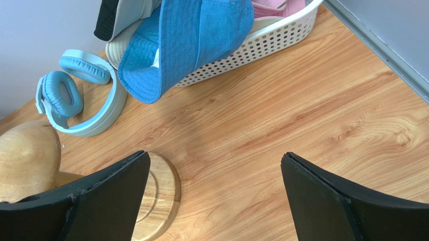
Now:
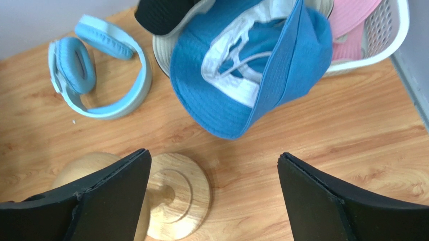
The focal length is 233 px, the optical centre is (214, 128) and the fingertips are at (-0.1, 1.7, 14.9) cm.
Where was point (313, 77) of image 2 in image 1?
[232, 29]
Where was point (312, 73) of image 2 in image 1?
[229, 25]
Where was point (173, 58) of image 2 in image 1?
[124, 57]
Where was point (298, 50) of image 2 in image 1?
[205, 3]
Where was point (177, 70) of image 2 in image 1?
[127, 65]
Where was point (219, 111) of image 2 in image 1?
[155, 83]
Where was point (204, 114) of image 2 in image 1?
[143, 90]
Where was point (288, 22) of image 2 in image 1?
out of view
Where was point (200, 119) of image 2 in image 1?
[138, 95]
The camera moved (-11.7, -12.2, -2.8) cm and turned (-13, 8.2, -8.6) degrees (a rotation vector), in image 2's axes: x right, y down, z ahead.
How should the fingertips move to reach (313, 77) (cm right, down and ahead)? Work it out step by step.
In image 1: (232, 29)
Lens distortion: small
Corrected for the turn = (232, 29) rotated by (13, -8.2, 8.6) degrees = (220, -38)
Shift in y = -38 - 77 = -115 px
Pixels from centre = -38 - 128 = -166 px
Depth = (focal length * move down - pixels from centre * move ahead) / shift = (233 * (-12.2) - (-166) * (-2.8)) / (-115) = (-2842.6 - 464.8) / (-115) = -3307.4 / (-115) = 28.8 cm
Right of the camera ≈ 12.4 cm
Down from the camera ≈ -6.4 cm
Offset = (right, down, depth) - fingertips = (12.4, -6.4, 28.8) - (-0.1, 1.7, 14.9) = (12.5, -8.1, 13.9) cm
Between the fingers? no
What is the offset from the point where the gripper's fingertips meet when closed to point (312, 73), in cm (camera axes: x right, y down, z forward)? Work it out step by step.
In image 1: (229, 25)
Lens distortion: small
Corrected for the turn = (229, 25) rotated by (13, -8.2, 8.6) degrees = (217, -44)
Shift in y = -44 - 73 = -117 px
Pixels from centre = -44 - 128 = -172 px
Depth = (focal length * move down - pixels from centre * move ahead) / shift = (233 * (-12.2) - (-172) * (-2.8)) / (-117) = (-2842.6 - 481.6) / (-117) = -3324.2 / (-117) = 28.4 cm
Right of the camera ≈ 12.1 cm
Down from the camera ≈ -6.8 cm
Offset = (right, down, depth) - fingertips = (12.1, -6.8, 28.4) - (-0.1, 1.7, 14.9) = (12.2, -8.5, 13.5) cm
Between the fingers? no
